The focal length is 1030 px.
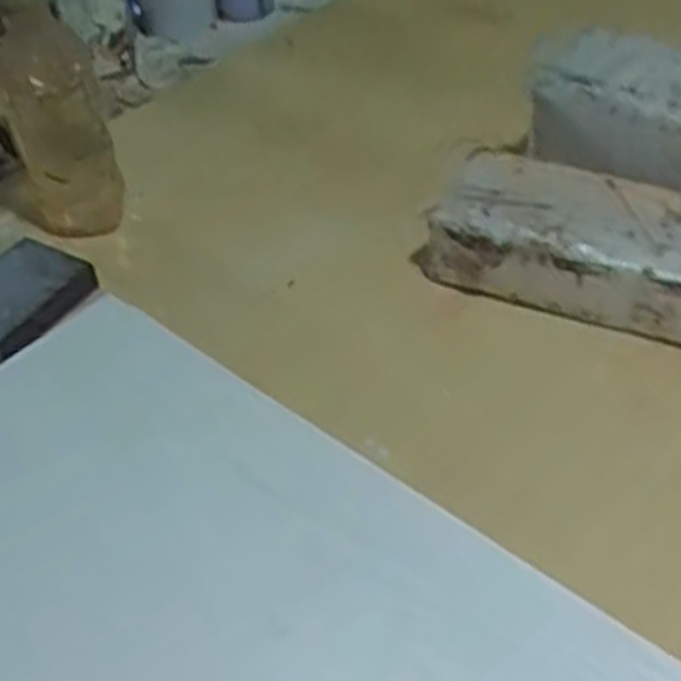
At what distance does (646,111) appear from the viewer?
0.754m

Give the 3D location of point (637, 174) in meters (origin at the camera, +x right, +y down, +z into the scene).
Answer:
(0.222, -0.124, 0.770)

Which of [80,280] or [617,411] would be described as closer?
[617,411]

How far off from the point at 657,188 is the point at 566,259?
0.329ft

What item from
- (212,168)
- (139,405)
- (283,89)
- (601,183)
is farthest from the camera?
(283,89)

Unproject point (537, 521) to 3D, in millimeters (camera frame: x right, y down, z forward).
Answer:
(112, 103, 587)

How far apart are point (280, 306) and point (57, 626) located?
0.224 m

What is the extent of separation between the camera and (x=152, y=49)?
949 millimetres

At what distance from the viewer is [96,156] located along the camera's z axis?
0.768 metres

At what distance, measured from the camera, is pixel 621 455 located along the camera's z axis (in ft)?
2.096

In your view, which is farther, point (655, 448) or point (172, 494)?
point (655, 448)

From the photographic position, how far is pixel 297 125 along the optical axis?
912mm

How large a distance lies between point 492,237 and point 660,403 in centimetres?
15.9

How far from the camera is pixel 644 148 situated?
755 mm

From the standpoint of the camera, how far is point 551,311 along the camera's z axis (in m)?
0.737

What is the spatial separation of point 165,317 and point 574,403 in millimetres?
272

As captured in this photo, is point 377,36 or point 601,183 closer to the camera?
point 601,183

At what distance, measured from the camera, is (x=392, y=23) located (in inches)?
38.46

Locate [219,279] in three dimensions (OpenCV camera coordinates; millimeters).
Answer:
(-72, -37, 619)

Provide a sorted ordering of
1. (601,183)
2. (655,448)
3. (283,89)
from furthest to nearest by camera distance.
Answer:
(283,89)
(601,183)
(655,448)

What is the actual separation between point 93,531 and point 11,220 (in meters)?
0.331

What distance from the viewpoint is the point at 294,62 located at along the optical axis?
3.149ft

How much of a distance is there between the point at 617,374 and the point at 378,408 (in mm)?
169
